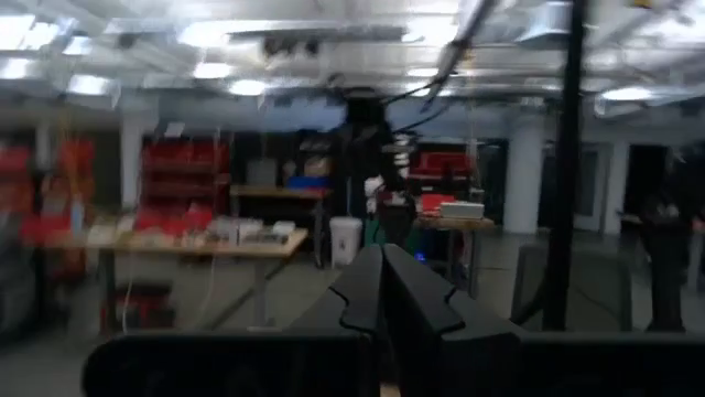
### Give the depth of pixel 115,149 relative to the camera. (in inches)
232.5 inches.

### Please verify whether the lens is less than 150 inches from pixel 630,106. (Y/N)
N.

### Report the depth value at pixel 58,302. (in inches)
127.7 inches.

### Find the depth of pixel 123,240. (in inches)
106.4 inches.

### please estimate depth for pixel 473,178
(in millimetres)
5090 millimetres.

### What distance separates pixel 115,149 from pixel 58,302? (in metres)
3.461 metres.

